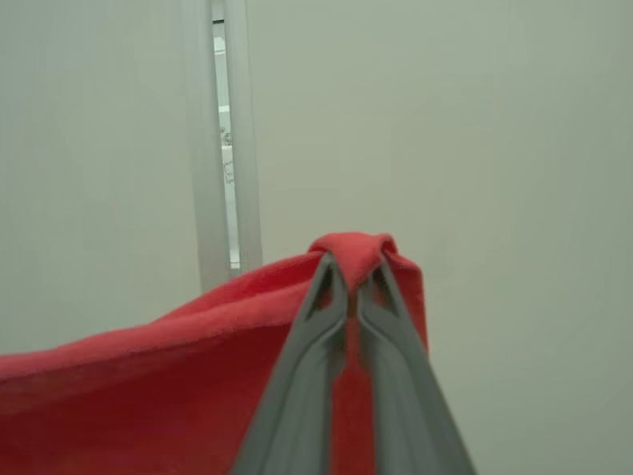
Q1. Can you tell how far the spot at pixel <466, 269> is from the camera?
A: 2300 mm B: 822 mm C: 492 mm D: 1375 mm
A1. C

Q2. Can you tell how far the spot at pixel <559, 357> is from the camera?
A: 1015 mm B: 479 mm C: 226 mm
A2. B

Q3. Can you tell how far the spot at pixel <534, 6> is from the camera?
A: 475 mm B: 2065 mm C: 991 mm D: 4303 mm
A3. A

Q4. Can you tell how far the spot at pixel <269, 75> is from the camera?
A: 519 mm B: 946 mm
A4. A

